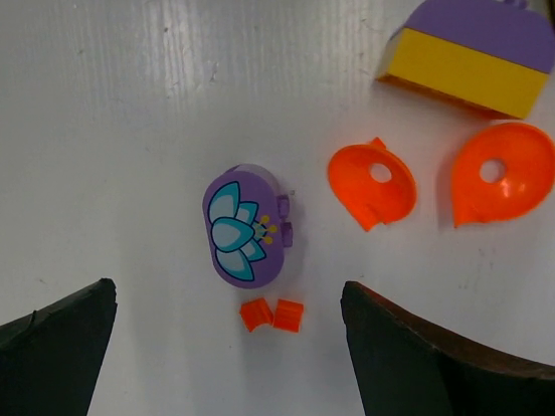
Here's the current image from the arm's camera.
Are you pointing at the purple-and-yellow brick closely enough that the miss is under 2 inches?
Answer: no
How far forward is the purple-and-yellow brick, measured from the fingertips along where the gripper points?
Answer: ~3.3 inches
